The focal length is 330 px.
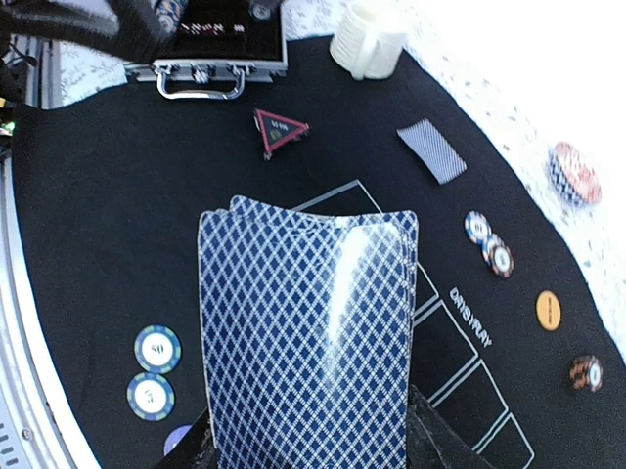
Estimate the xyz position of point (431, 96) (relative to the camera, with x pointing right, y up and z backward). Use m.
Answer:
(0.177, 0.207, -0.454)

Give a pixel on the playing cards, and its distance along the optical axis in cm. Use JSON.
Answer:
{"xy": [338, 293], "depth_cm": 8.1}

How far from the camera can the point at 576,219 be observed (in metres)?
0.436

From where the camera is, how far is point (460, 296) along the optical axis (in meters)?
0.322

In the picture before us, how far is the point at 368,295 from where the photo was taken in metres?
0.081

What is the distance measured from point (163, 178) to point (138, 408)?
8.43 inches

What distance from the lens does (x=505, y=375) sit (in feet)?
0.962

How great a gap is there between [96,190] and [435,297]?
1.170ft

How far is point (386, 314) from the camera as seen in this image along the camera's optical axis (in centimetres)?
8.0

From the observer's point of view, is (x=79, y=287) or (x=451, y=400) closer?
(x=79, y=287)

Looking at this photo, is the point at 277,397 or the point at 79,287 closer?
the point at 277,397

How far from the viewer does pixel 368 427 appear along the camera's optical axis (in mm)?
70

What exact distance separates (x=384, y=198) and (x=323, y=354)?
293 millimetres

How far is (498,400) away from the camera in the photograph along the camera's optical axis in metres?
0.280

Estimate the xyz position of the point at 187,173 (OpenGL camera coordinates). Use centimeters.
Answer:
(-12.7, 5.9, -31.2)

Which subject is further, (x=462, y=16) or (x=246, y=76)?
(x=462, y=16)

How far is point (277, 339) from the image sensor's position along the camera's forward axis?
0.076 metres

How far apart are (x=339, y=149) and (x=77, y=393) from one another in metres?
0.358
